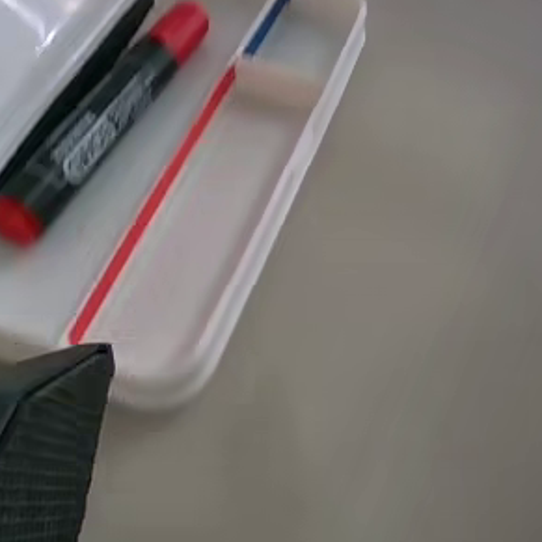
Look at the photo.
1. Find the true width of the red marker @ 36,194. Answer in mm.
17 mm
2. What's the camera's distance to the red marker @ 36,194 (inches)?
8.6 in
